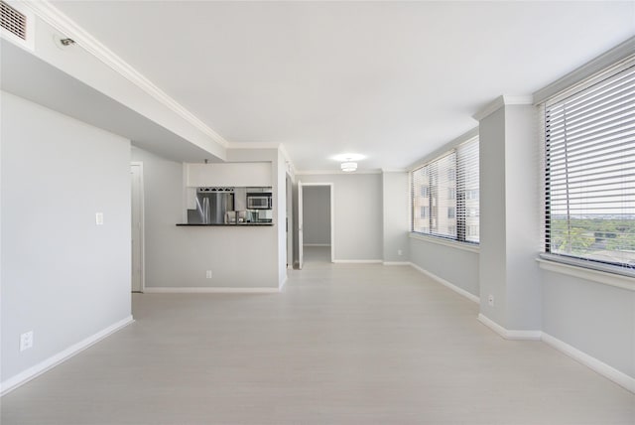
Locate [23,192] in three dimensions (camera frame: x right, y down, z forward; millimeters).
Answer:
(-2279, -158, 2299)

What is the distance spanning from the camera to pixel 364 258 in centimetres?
795

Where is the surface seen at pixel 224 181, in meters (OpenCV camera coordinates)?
(-1.62, -0.55, 5.20)

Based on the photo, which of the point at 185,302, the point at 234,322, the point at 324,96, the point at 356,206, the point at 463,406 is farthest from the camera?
the point at 356,206

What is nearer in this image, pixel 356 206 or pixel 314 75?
pixel 314 75

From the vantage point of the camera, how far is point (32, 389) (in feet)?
7.07

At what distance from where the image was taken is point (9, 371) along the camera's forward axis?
216cm

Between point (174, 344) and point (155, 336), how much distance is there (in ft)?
1.18

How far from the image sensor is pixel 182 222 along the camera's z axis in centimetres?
502

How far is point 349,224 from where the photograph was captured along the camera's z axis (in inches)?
315

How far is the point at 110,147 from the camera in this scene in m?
3.24

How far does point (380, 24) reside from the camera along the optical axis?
1.83 meters

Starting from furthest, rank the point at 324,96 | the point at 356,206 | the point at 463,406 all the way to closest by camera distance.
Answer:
the point at 356,206, the point at 324,96, the point at 463,406

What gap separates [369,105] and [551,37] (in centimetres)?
156

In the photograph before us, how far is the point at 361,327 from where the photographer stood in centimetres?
337

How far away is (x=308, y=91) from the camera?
282cm

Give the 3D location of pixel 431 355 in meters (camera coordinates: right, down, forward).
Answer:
(1.02, 1.29, 2.66)

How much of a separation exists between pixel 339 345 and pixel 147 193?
13.2 feet

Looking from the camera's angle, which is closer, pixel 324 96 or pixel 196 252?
pixel 324 96

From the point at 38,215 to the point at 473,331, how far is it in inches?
168

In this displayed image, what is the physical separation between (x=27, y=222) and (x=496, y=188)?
14.0 ft

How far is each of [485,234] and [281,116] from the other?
2.74 metres

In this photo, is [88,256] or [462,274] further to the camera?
[462,274]
